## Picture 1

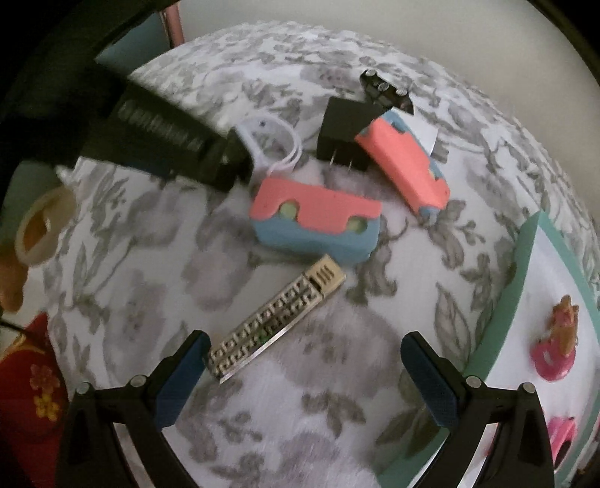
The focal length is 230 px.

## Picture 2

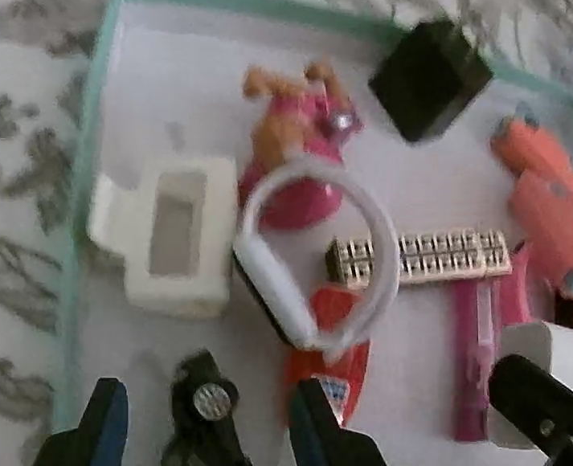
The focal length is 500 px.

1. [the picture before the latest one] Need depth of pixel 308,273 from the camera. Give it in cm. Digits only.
10.8
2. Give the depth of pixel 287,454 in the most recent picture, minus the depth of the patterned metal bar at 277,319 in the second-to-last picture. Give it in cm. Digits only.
6.7
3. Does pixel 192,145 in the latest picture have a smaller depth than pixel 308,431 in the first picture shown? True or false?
False
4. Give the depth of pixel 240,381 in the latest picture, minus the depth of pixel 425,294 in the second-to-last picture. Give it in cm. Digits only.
4.9
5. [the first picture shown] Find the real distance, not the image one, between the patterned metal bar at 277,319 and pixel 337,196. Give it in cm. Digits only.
7.2
